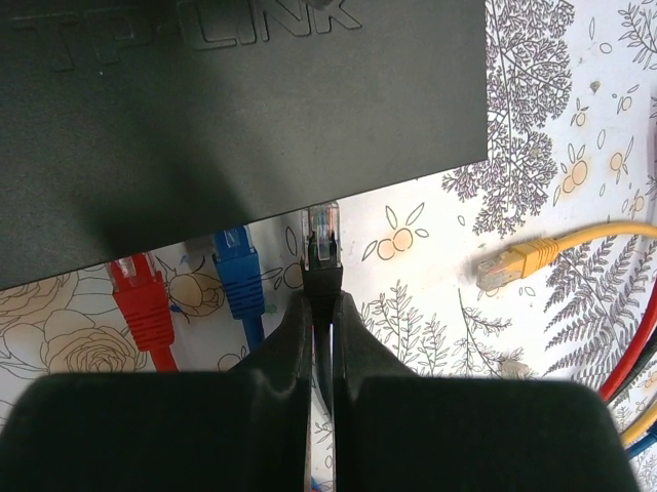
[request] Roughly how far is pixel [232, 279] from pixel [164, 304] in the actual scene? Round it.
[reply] 2 centimetres
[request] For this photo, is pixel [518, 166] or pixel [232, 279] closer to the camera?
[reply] pixel [232, 279]
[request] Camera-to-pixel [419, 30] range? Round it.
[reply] 11 centimetres
